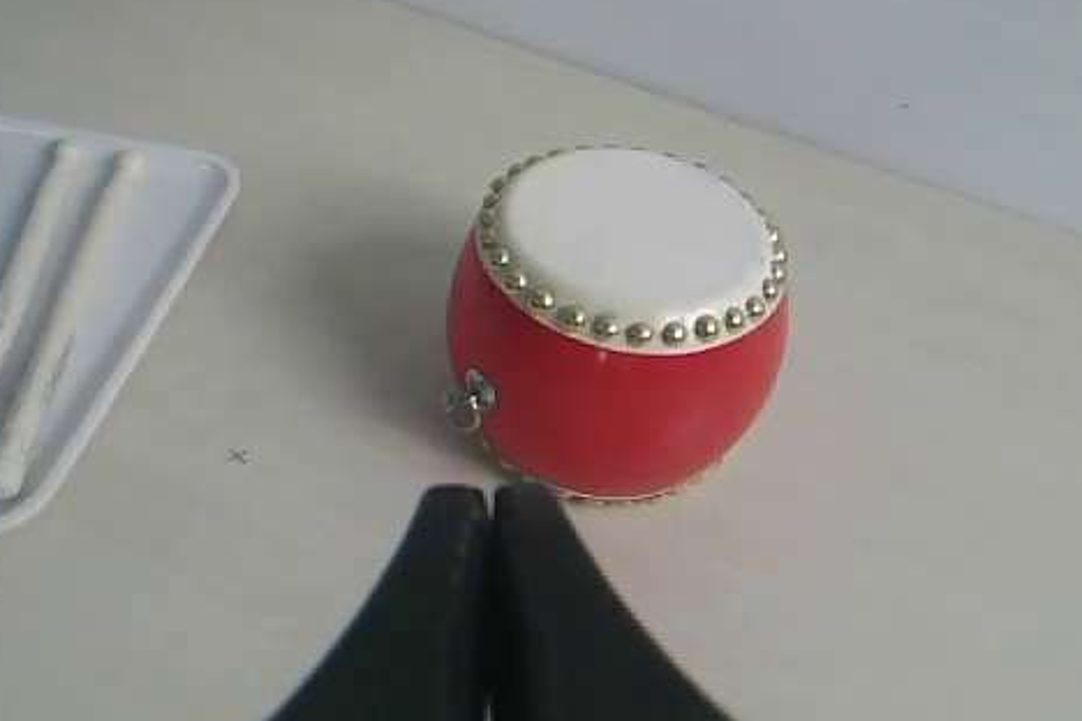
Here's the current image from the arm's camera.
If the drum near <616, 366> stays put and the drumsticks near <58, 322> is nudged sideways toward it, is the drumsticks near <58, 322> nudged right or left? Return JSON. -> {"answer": "right"}
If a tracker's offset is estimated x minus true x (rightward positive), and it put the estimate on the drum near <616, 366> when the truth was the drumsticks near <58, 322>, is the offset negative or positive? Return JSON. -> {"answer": "positive"}
